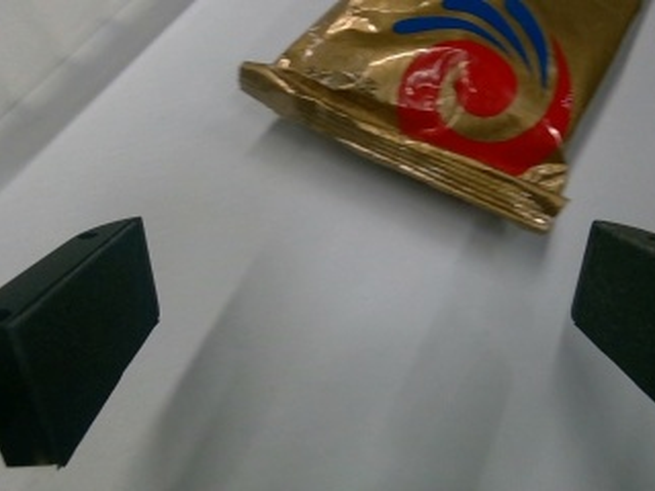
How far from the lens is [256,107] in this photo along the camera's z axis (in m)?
0.15

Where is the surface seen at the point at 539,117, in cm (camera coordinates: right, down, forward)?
(5.9, -3.5, 12.1)

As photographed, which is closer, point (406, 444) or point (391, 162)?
point (406, 444)

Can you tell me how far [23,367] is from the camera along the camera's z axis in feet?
0.19

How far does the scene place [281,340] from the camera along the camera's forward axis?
117 mm

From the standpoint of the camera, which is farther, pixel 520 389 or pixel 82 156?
pixel 82 156

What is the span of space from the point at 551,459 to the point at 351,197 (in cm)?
8.6

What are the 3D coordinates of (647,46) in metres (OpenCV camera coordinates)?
(0.118, -0.073, 0.160)

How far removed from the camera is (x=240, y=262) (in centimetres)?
12.8

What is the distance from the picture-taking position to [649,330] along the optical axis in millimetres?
74

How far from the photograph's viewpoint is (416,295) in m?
0.12

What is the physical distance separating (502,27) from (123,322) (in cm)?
12.6

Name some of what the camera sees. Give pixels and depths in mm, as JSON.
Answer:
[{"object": "crinkled gold foil packet", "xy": [453, 93], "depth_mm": 122}]

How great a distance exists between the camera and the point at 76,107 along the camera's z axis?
15.8 cm

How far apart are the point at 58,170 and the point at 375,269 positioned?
0.355 ft

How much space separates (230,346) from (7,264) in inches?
2.88

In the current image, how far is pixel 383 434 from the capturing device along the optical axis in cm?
10.5

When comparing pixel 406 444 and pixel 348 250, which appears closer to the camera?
pixel 406 444
